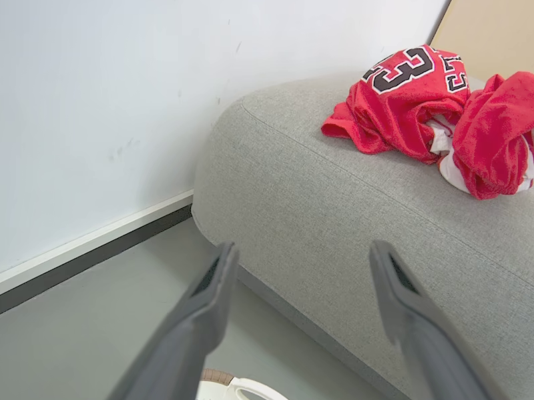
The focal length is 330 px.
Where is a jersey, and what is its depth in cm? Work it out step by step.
Pixel: (409, 90)
Edge pixels: (375, 153), (428, 46)
Size in pixels = √((428 − 375)² + (153 − 46)²) = 119 px
True size ≈ 14.6 cm
Distance = focal length × true size / size in pixels = 330 × 14.6 / 119 = 40.5 cm
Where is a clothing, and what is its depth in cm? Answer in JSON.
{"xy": [483, 130], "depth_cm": 32.8}
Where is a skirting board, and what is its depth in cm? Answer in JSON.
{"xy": [15, 279], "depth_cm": 43.4}
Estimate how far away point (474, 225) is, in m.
0.362
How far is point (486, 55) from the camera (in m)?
1.305
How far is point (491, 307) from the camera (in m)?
0.342
